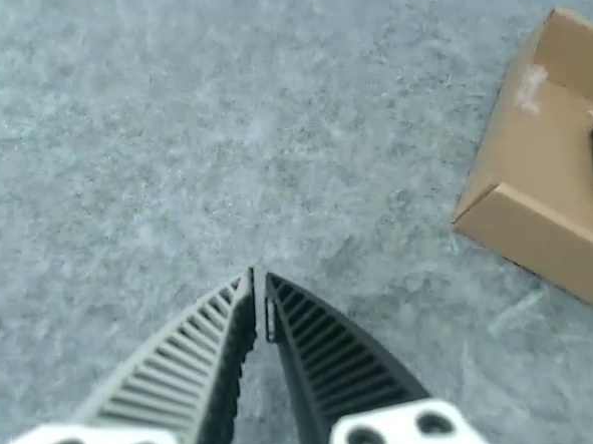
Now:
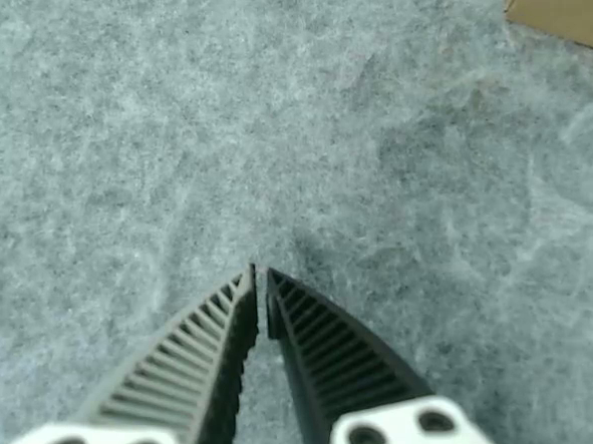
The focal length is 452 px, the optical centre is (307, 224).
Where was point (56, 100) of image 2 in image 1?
[82, 219]
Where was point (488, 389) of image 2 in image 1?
out of view
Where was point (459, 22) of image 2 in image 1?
[418, 224]
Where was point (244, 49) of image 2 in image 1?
[250, 210]
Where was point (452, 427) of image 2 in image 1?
on the gripper
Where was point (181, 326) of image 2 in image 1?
on the gripper
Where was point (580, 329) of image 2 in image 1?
out of view
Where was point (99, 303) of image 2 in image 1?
[71, 410]
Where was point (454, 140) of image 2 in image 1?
[406, 316]
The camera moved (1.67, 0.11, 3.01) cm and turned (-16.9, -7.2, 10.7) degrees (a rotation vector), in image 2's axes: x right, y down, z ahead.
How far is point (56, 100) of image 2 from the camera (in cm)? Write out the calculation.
Same point in image 1: (82, 219)
Lens distortion: small
Corrected for the turn = (82, 219) rotated by (16.9, 7.2, -10.7) degrees = (133, 123)
Disparity in x = 133 - 56 = 77 px
Pixels from centre = 133 - 307 = -174 px
Depth = (focal length * move right - pixels from centre * move ahead) / disparity = (452 * 1.67 - (-174) * 3.01) / 77 = (754.84 - (-523.74)) / 77 = 1278.58 / 77 = 16.6 cm
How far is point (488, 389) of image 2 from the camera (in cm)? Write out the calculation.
Same point in image 1: out of view, so can't triangulate
Estimated depth ~ 14.4 cm
